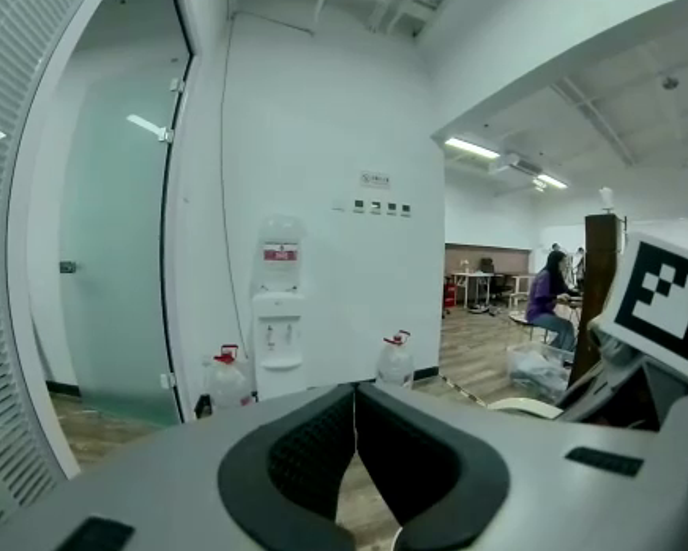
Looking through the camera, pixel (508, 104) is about 1.193 m away.
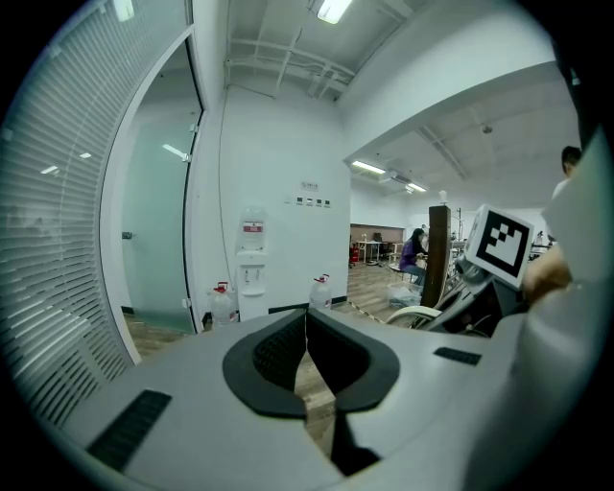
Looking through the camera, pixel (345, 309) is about 1.835 m away.
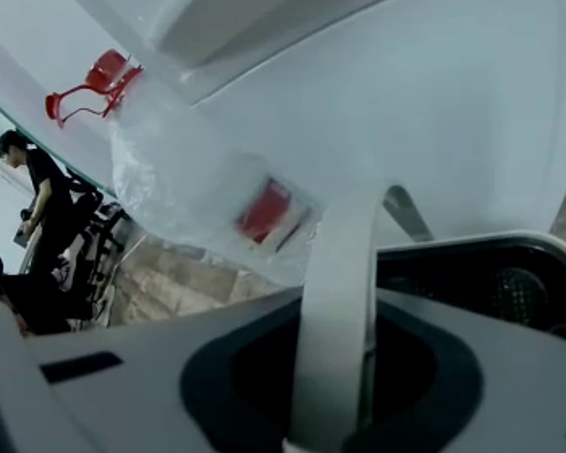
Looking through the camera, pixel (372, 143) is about 0.157 m away.
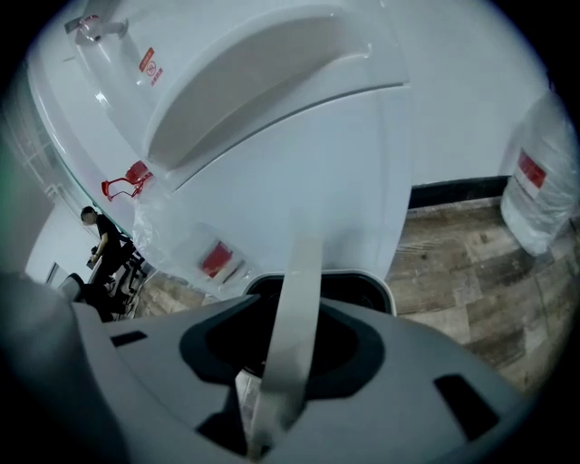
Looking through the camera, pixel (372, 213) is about 0.123 m away.
